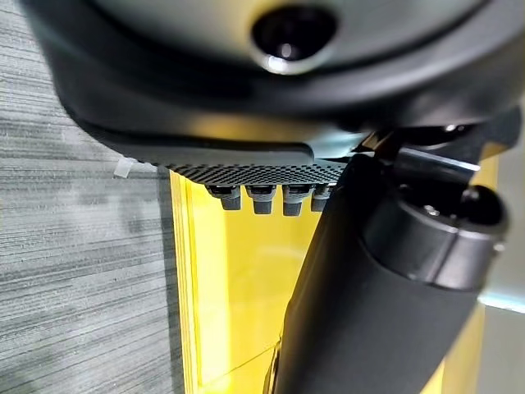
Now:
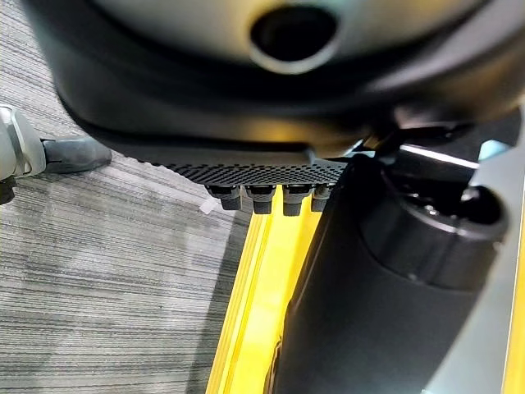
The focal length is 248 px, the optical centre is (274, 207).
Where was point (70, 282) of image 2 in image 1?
[9, 289]
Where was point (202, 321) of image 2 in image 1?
[164, 277]
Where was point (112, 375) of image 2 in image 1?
[95, 346]
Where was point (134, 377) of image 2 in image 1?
[116, 340]
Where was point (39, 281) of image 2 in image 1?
out of view
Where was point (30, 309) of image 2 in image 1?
out of view
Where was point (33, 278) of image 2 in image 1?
out of view
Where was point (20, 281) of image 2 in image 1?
out of view
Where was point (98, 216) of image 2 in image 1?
[2, 219]
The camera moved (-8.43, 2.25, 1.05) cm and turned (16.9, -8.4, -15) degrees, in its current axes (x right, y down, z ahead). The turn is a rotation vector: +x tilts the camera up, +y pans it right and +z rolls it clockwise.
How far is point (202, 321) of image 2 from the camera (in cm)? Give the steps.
Same point in image 1: (164, 277)
Lens distortion: small
Without the rotation = (164, 277) rotated by (-16.9, 8.4, 15) degrees = (170, 328)
Shift in x = 170 - 202 = -32 px
Pixels from centre = 170 - 274 = -104 px
Depth = (focal length * move right - pixels from centre * move ahead) / shift = (248 * (-8.43) - (-104) * 1.05) / (-32) = (-2090.64 - (-109.2)) / (-32) = -1981.44 / (-32) = 61.9 cm
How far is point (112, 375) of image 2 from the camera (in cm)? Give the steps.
Same point in image 1: (95, 346)
Lens distortion: small
Without the rotation = (95, 346) rotated by (-16.9, 8.4, 15) degrees = (76, 382)
Shift in x = 76 - 112 = -36 px
Pixels from centre = 76 - 274 = -198 px
Depth = (focal length * move right - pixels from centre * move ahead) / shift = (248 * (-8.43) - (-198) * 1.05) / (-36) = (-2090.64 - (-207.9)) / (-36) = -1882.74 / (-36) = 52.3 cm
